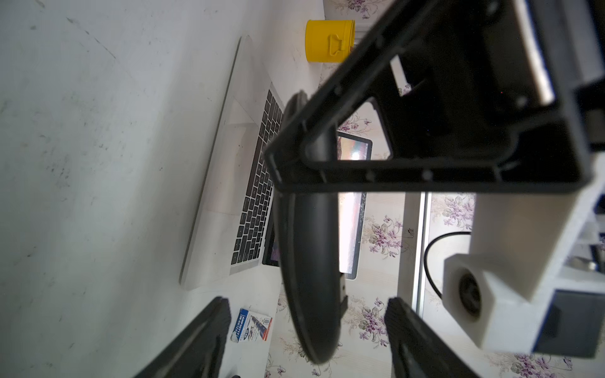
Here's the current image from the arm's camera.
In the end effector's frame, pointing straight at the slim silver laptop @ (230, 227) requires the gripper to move down.
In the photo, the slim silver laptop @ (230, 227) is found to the left of the gripper.
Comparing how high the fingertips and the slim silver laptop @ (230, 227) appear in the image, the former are lower.
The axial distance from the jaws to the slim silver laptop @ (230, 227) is 18.0 cm.
